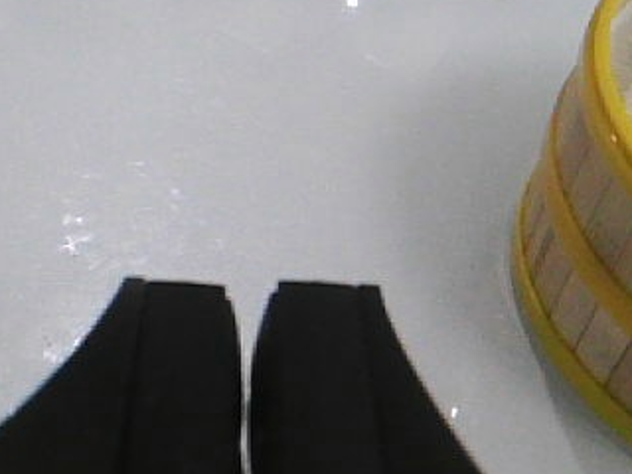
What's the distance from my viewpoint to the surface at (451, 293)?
Around 45.5 centimeters
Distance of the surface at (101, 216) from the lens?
Around 46.1 centimeters
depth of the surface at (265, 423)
Around 9.3 centimeters
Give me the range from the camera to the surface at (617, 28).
Around 37.9 centimeters
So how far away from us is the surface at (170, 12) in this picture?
Around 56.3 centimeters
